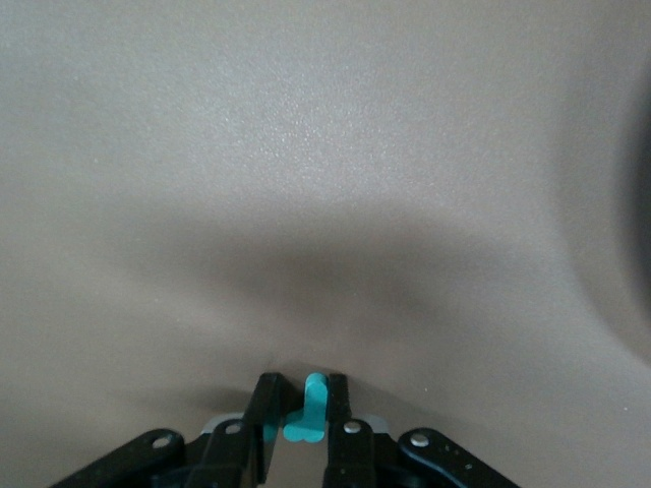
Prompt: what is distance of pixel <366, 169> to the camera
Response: 5.8 in

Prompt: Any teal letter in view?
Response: Yep

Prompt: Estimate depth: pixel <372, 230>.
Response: 5.9 in

